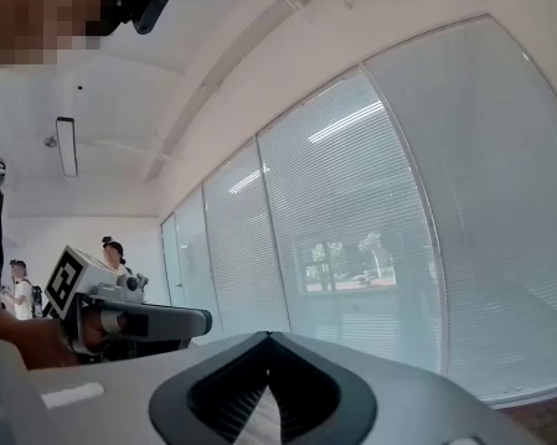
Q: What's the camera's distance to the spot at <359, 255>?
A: 110.2 centimeters
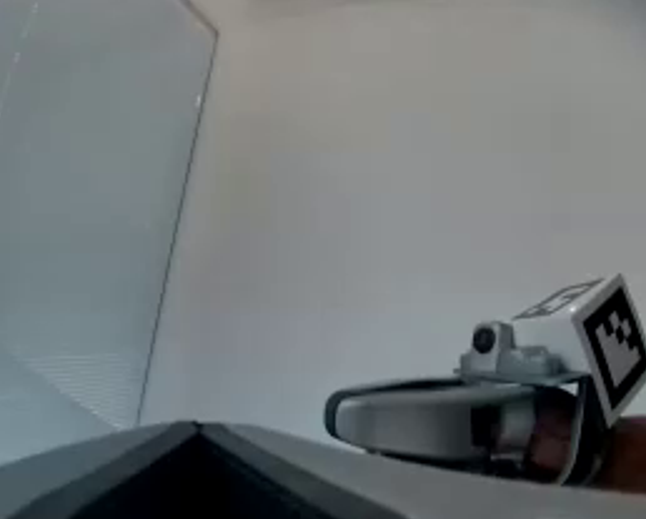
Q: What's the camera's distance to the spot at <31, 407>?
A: 100.8 centimeters
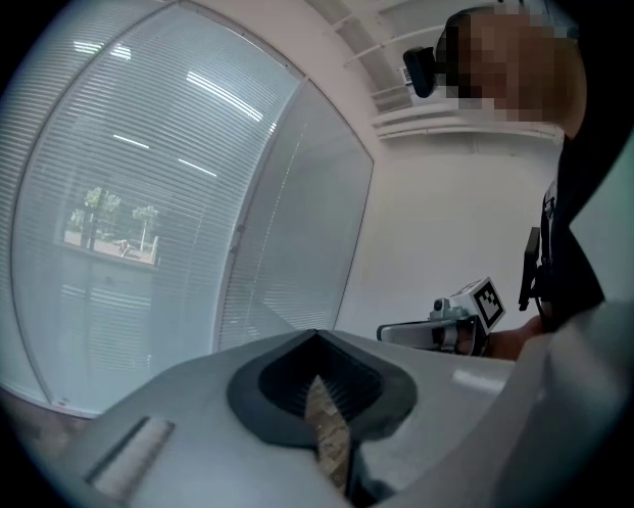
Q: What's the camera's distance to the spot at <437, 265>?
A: 112.5 centimeters
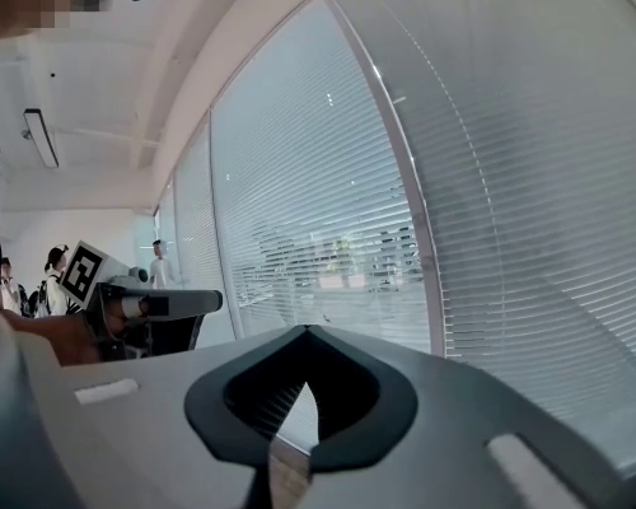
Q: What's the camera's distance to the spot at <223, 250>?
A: 106.4 centimeters
